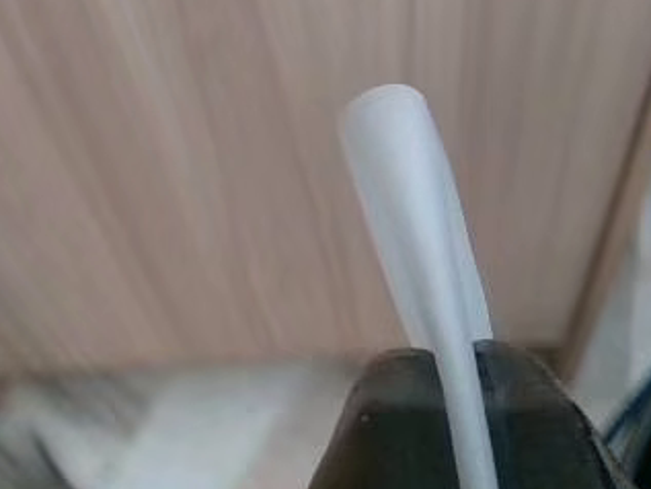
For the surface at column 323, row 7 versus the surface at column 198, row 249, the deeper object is the surface at column 198, row 249.
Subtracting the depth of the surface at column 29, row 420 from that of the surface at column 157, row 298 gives -17.1 cm.
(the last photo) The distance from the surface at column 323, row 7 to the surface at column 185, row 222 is 19.7 cm.
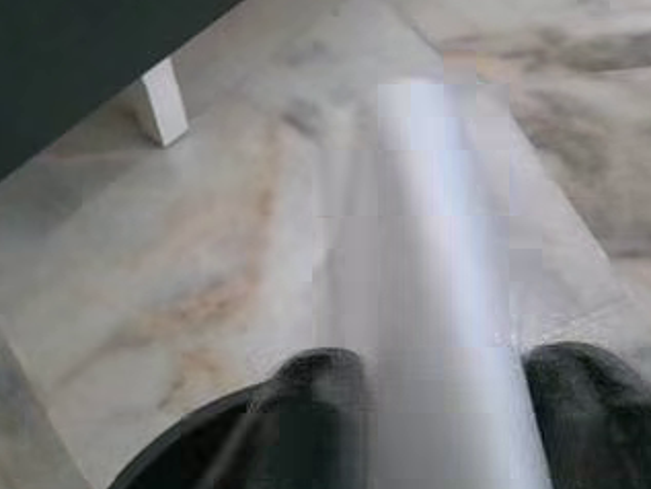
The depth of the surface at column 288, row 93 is 96.4 cm.
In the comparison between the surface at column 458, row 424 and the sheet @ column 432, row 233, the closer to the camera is the surface at column 458, row 424.
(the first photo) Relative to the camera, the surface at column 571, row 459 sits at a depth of 6.5 cm.
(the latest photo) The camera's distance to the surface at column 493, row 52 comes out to 100.5 cm.
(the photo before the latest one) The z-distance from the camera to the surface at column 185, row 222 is 56.2 cm.
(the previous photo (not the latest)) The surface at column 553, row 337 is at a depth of 70.2 cm.
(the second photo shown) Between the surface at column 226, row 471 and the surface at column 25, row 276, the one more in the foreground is the surface at column 226, row 471.
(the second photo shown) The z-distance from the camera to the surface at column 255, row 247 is 85.7 cm.
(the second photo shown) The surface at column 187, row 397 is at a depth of 77.3 cm.
